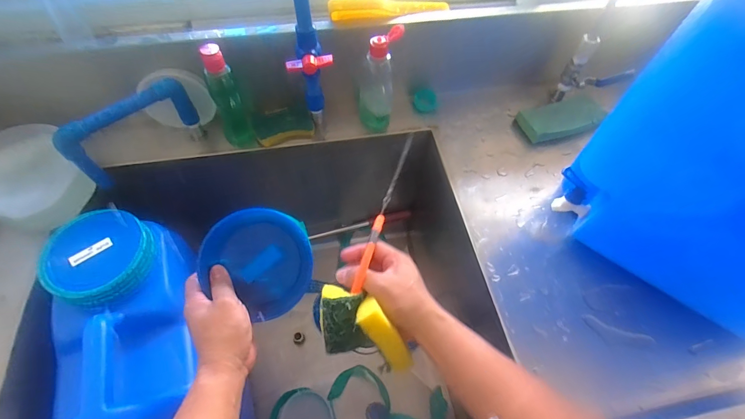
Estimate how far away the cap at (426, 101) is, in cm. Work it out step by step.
Edges: (424, 88), (424, 114)
Physical size ≈ 4.8 cm
Size in the image = 114 - 88 = 26 px
Focal length ≈ 370 px
Distance from the camera = focal length × physical size / size in the image = 370 × 4.8 / 26 = 68.3 cm
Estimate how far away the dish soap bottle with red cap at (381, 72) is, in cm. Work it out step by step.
Edges: (393, 26), (375, 133)
Physical size ≈ 17.8 cm
Size in the image = √((393 - 375)² + (133 - 26)²) = 109 px
Distance from the camera = focal length × physical size / size in the image = 370 × 17.8 / 109 = 60.4 cm
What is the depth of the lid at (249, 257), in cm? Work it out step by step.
Edges: (197, 264), (313, 264)
Physical size ≈ 13.3 cm
Size in the image = 313 - 197 = 116 px
Distance from the camera = focal length × physical size / size in the image = 370 × 13.3 / 116 = 42.4 cm
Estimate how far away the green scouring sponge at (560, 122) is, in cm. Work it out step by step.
Edges: (520, 130), (602, 107)
Physical size ≈ 15.5 cm
Size in the image = √((602 - 520)² + (130 - 107)²) = 85 px
Distance from the camera = focal length × physical size / size in the image = 370 × 15.5 / 85 = 67.5 cm
